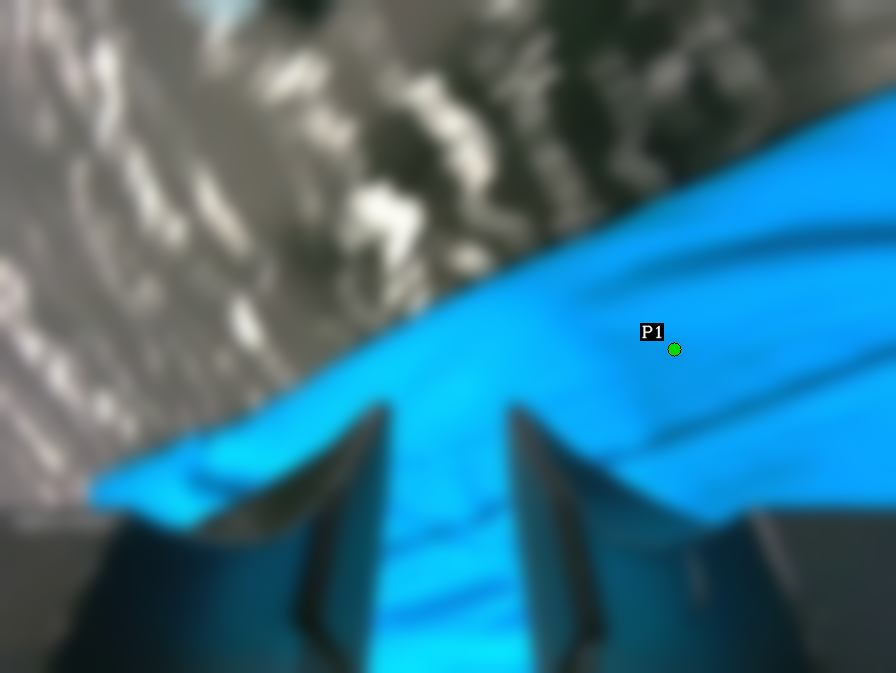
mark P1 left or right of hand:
right
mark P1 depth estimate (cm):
22.9
